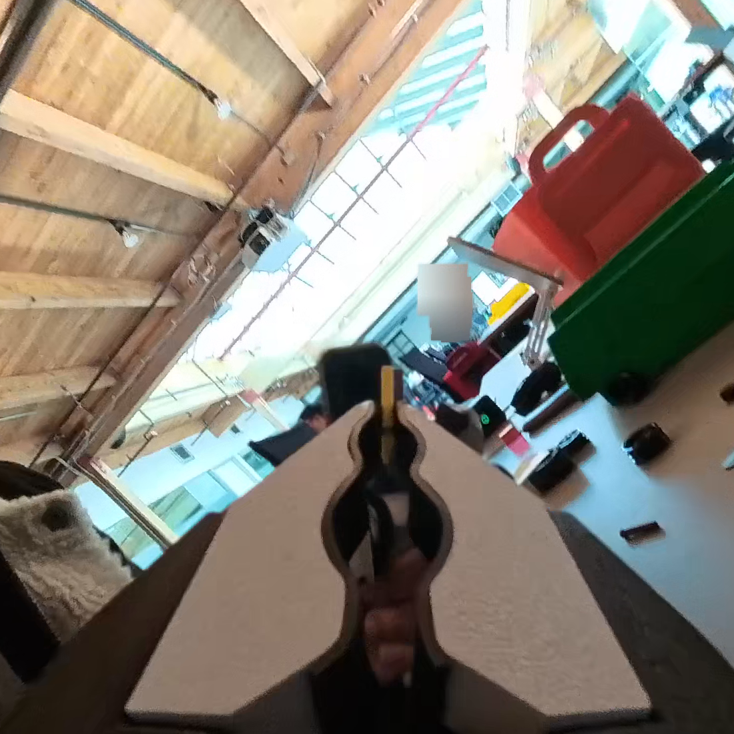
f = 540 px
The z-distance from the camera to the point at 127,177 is 436.0 cm.
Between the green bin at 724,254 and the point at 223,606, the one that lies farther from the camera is the green bin at 724,254.
